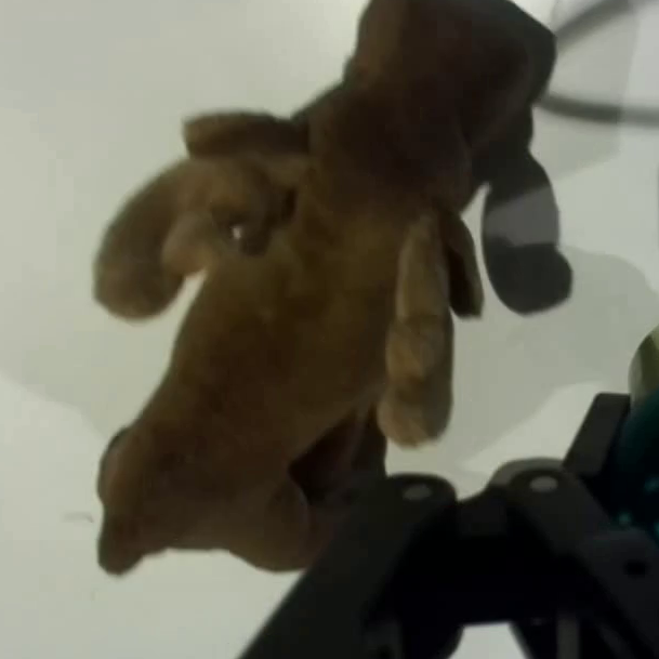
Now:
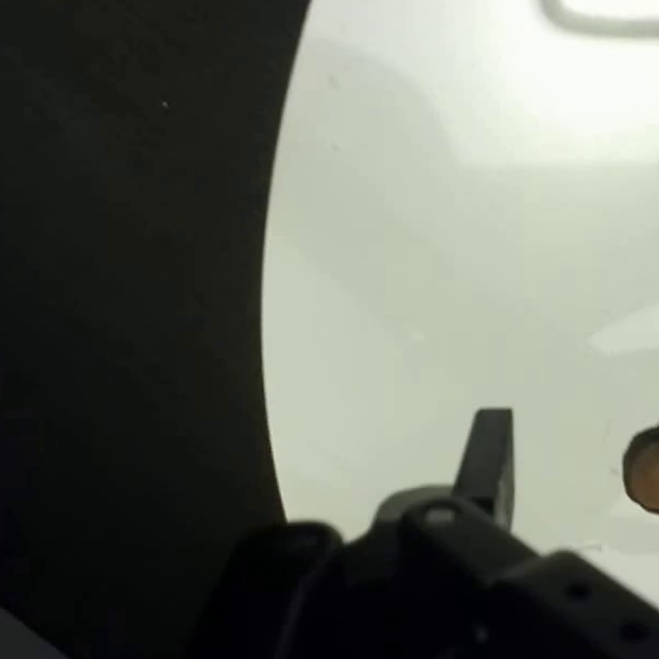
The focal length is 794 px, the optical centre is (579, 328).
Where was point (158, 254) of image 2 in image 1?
out of view
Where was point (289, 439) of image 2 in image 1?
out of view
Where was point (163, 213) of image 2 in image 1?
out of view
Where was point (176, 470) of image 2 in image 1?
out of view
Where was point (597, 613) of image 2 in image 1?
on the gripper
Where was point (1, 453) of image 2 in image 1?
out of view
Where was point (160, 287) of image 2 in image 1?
out of view
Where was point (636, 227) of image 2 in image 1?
hidden
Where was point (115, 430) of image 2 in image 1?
out of view
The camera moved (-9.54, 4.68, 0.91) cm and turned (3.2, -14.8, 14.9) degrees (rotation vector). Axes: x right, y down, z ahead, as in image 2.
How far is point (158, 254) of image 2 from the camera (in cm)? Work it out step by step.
In image 1: out of view, so can't triangulate
Estimated depth ~ 132.6 cm
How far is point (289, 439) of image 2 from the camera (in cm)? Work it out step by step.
In image 1: out of view, so can't triangulate
Estimated depth ~ 37.9 cm
